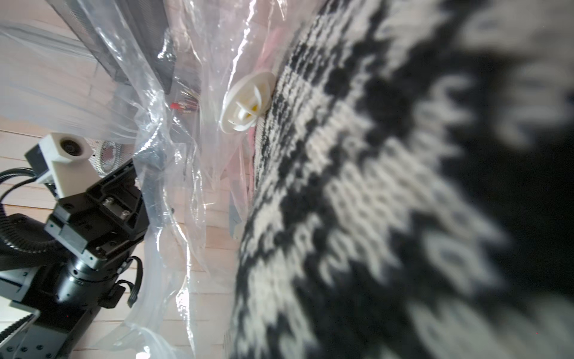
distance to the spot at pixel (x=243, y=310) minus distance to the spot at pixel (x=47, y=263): -0.136 meters
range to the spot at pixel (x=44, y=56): 0.611 meters
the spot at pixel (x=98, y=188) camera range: 0.192 meters
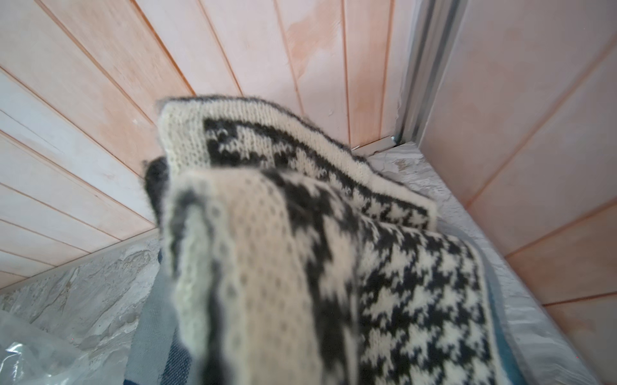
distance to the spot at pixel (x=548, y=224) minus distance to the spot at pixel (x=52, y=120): -0.044 meters
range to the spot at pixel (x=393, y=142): 0.350 meters
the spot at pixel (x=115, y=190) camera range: 0.322 meters
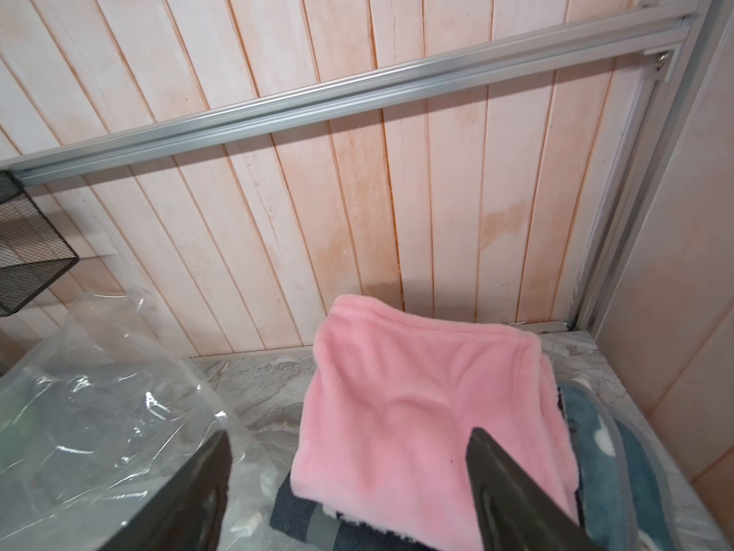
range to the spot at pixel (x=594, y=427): 0.353 meters
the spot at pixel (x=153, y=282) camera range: 0.525 meters
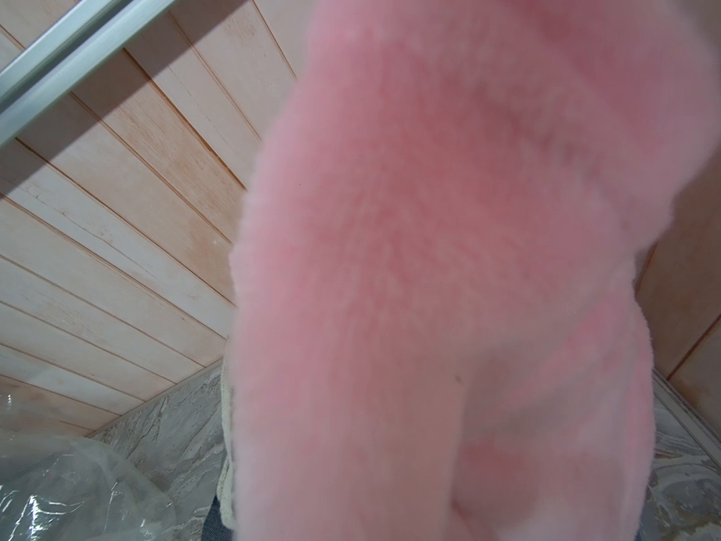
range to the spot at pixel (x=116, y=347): 0.493 meters
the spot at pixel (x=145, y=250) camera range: 0.393 meters
